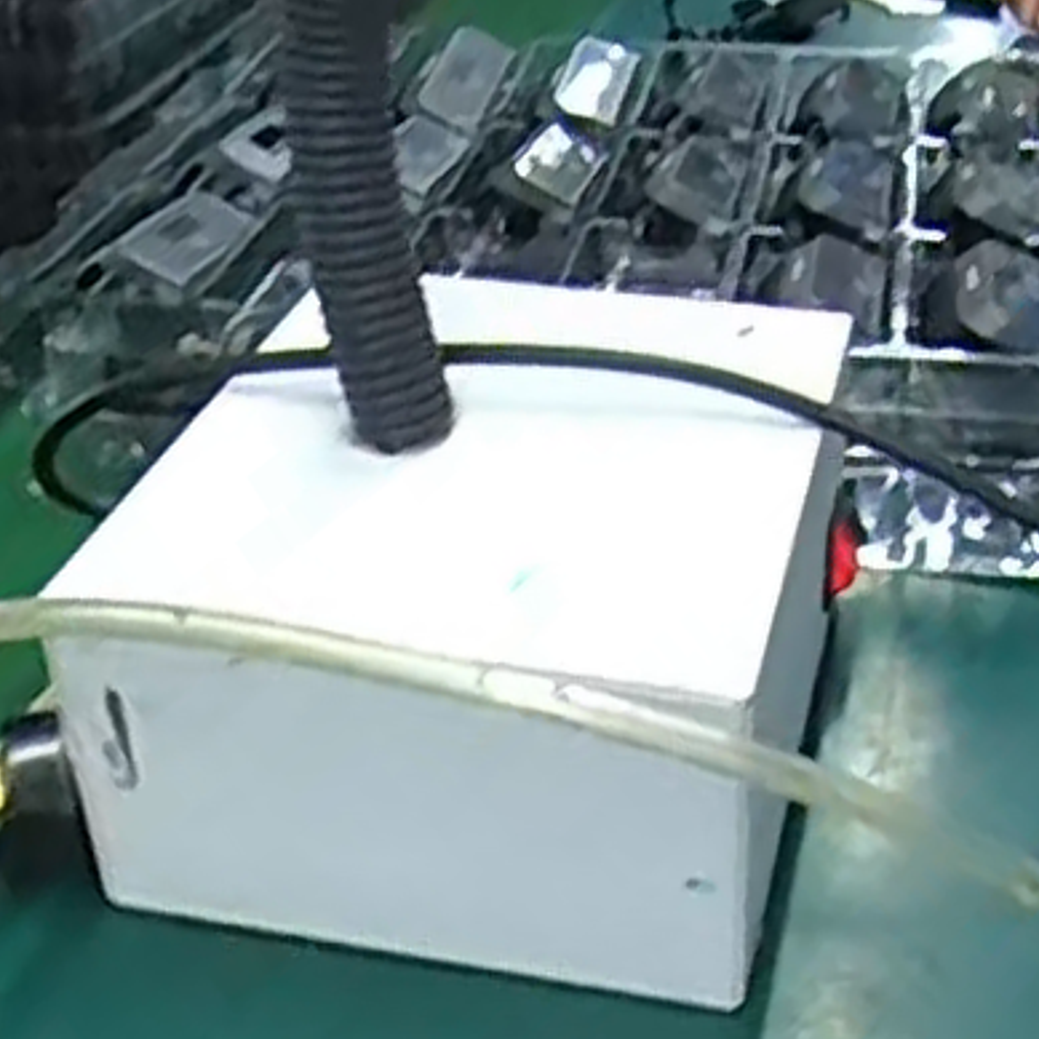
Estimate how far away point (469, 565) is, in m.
0.418
